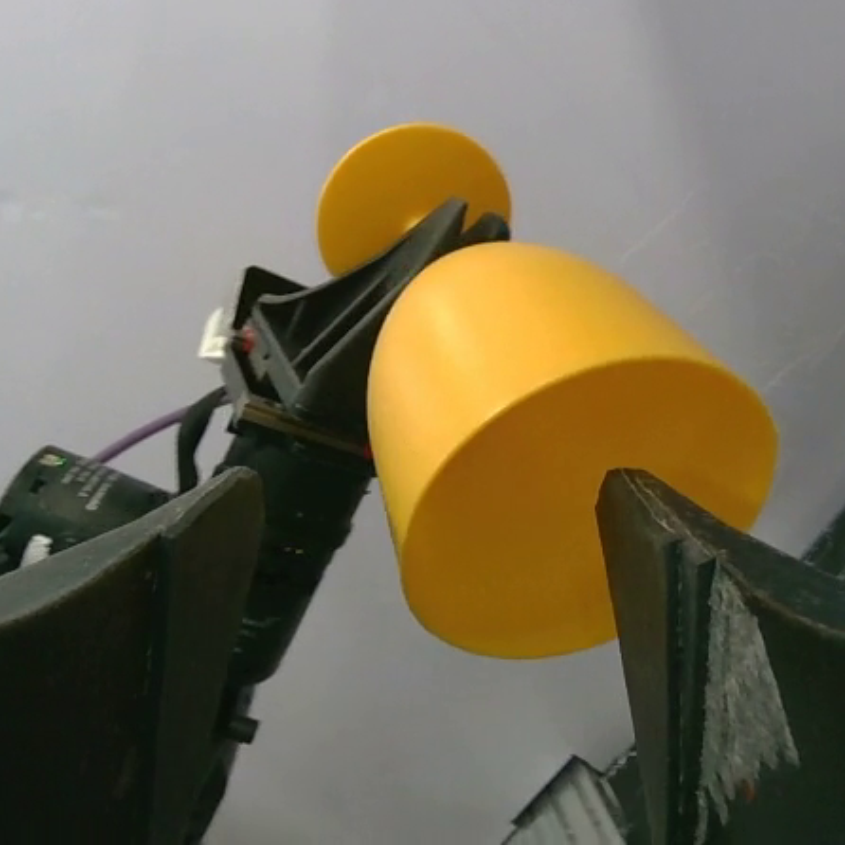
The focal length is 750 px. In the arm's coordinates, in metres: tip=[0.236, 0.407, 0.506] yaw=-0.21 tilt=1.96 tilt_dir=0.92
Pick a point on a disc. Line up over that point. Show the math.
Disc: pixel (404, 171)
Spot straight below the gripper: (513, 553)
Gap right in the picture ≈ 0.034 m, after correcting for the viewing angle (in raw pixels, the point is left of the landing spot)
Gap up in the picture ≈ 0.139 m
Picture right, in the arm's axes = (cos(yaw), sin(yaw)) = (cos(-0.21), sin(-0.21)) = (0.978, -0.208)
Picture up, in the arm's axes = (-sin(yaw), cos(yaw)) = (0.208, 0.978)
Move = gap right × picture right + gap up × picture up = 0.034 × (0.978, -0.208) + 0.139 × (0.208, 0.978) = (0.062, 0.129) m
Goal = tip + move = (0.236, 0.407) + (0.062, 0.129) = (0.298, 0.536) m
Distance to move = √(0.062² + 0.129²) = 0.143 m
Already lined up (within 0.02 m)? 0.143 ≥ 0.02, so no
